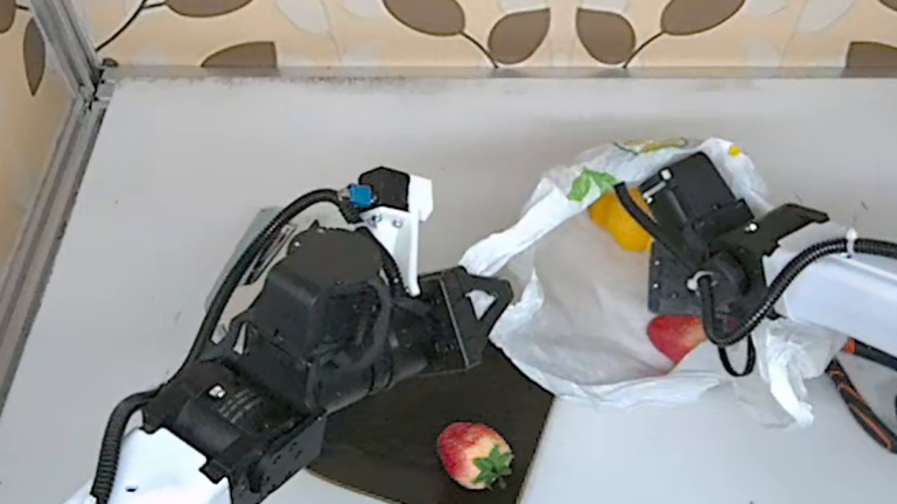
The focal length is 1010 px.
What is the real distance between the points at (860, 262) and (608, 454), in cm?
36.9
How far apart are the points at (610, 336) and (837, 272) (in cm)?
39.8
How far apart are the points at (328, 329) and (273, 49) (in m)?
0.722
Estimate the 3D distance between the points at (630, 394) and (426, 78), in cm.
51.8
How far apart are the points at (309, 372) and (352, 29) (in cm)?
71.2
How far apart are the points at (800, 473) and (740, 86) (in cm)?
48.7
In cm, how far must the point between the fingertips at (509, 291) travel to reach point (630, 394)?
17.6
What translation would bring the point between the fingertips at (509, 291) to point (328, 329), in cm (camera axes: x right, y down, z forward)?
-10.8, 0.2, -17.5
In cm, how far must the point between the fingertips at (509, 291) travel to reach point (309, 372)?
22.2
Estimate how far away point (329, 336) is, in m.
0.594
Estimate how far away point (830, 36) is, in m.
1.218
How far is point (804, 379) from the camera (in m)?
0.748
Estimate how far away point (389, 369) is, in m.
0.650
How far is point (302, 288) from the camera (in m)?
0.564
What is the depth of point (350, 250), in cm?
59.5
